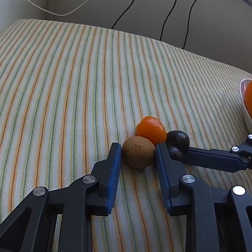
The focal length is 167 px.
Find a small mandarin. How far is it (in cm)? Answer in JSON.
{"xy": [150, 129], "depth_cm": 13.7}
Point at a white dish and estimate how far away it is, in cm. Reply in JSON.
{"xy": [247, 111], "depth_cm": 17.9}
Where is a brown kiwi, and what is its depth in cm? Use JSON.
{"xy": [138, 152], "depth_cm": 11.9}
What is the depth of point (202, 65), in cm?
28.3
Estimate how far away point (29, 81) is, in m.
0.142
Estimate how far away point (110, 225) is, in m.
0.091
